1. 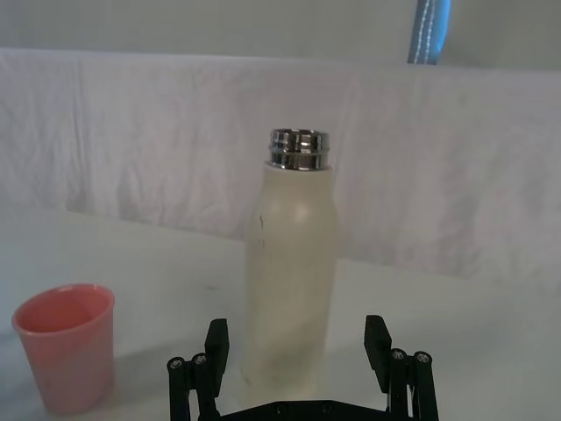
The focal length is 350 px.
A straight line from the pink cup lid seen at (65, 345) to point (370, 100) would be 50.1 centimetres long.
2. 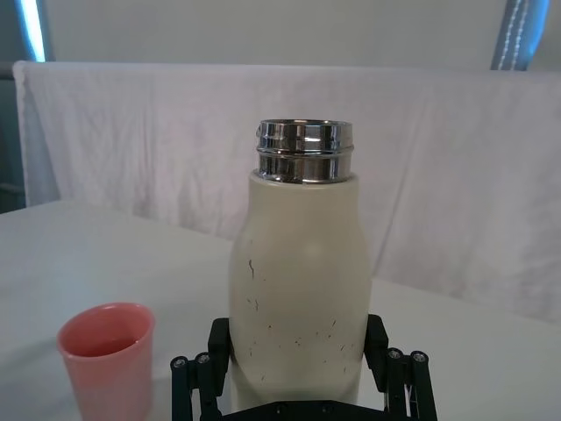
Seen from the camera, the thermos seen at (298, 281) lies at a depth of 13.5 centimetres.
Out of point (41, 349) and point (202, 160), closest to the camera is point (41, 349).
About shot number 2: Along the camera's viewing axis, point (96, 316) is 28.2 centimetres out.
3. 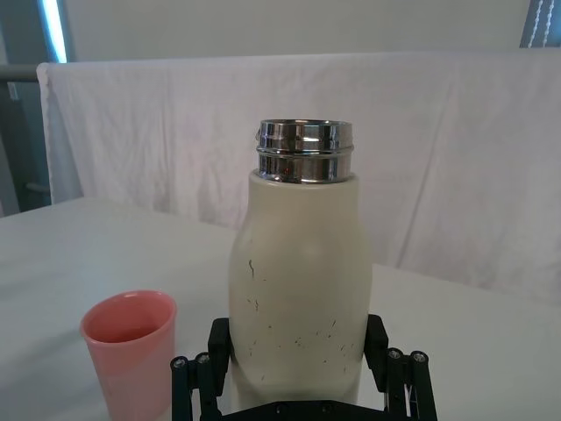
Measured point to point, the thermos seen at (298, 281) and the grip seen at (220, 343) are 5.1 centimetres apart.
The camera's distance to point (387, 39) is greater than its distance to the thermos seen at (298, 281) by 60.9 centimetres.
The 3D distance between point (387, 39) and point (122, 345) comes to 77.3 centimetres.
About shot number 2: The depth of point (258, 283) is 14.0 centimetres.
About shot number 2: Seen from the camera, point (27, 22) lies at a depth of 120.4 centimetres.
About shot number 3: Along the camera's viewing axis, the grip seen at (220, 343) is 15.6 centimetres out.
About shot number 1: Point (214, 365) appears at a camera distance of 15.4 centimetres.
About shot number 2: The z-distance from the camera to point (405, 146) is 51.9 centimetres.
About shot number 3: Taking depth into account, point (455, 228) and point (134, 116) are 69.9 centimetres apart.
